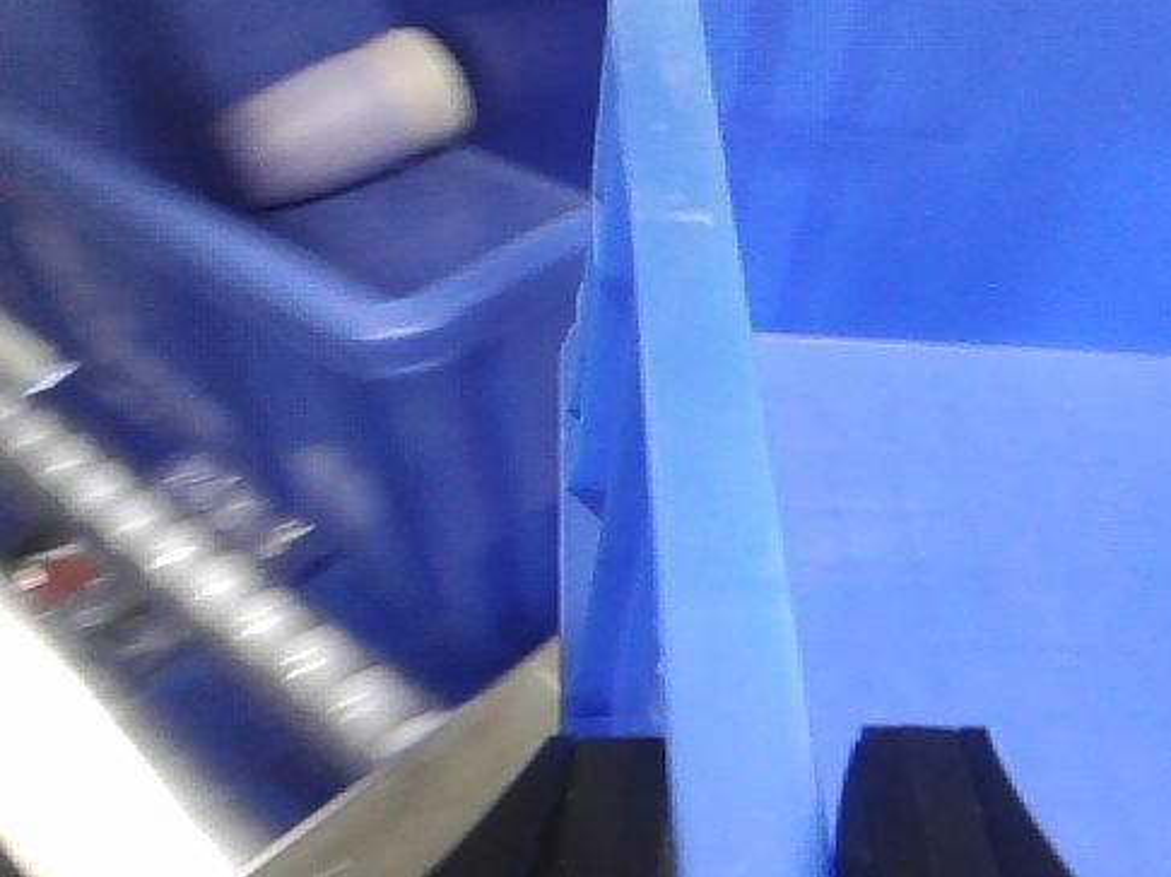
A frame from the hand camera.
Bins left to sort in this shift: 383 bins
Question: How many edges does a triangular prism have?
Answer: Nine edges

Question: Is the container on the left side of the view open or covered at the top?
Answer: Open at the top

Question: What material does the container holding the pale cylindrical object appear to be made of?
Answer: It appears to be made of smooth moulded plastic.

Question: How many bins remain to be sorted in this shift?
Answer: 383 bins

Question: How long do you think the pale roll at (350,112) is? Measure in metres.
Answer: 0.147

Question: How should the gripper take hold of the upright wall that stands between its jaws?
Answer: Close the jaws gently on both sides of the wall and keep it upright to avoid bending it.

